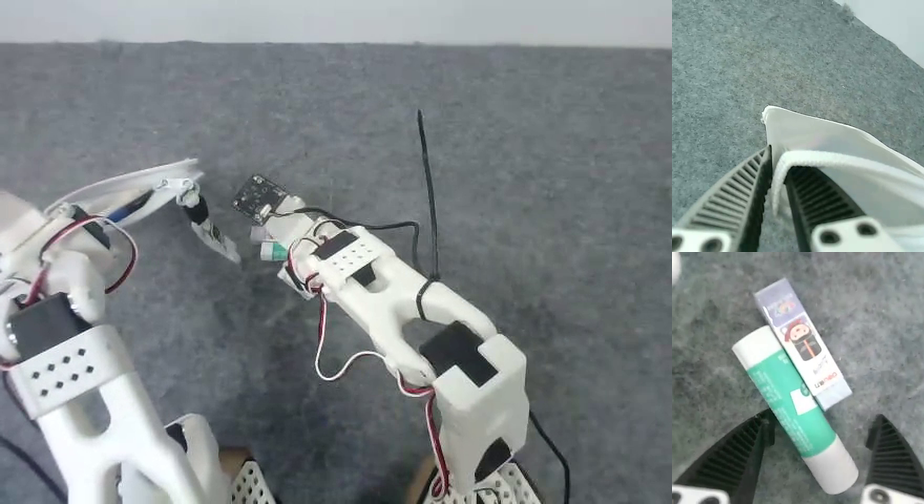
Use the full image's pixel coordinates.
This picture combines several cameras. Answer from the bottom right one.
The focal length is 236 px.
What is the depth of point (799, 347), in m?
0.108
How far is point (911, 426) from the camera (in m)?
0.130
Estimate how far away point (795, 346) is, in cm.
10.7
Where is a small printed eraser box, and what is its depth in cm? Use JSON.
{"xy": [801, 344], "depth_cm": 10.8}
